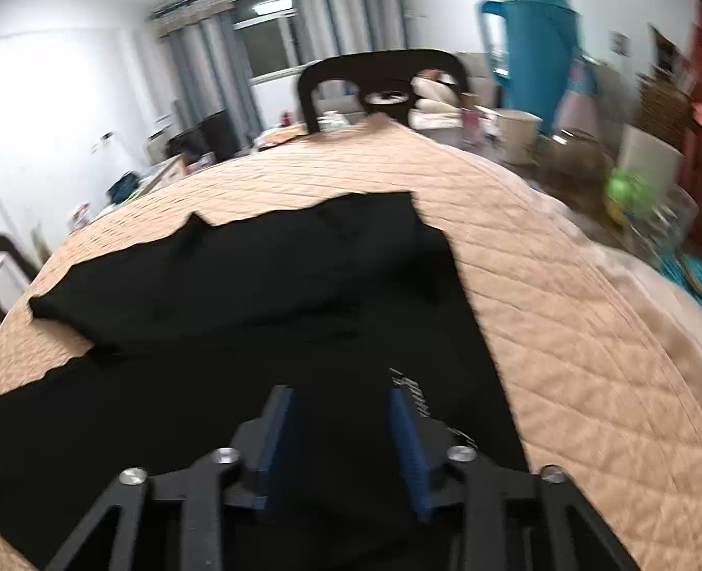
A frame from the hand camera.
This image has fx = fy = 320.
**Question:** In the actual world, point x=203, y=112 is how far from point x=508, y=401 (m)? Reply in plain English.
**Answer:** Close to 4.599 m.

**Question:** i need the depth for point x=93, y=278
Answer in m. Reply in plain English.
**Answer:** Point x=93, y=278 sits about 0.341 m away.

**Question:** Camera distance of point x=508, y=401 (m)? Reply in plain English.
**Answer:** Roughly 0.148 m from the viewpoint.

**Question:** Work out how far point x=203, y=112 is from the camera's viewpoint. Answer in m. Reply in plain English.
**Answer:** About 3.484 m.

**Question:** Depth-wise, how much farther is point x=299, y=63 than point x=337, y=160 (m)? Reply in plain English.
**Answer:** My estimate is 2.931 m.

**Question:** point x=292, y=188 vs point x=110, y=508, which is further away
Reply in plain English.
**Answer:** It would be point x=292, y=188.

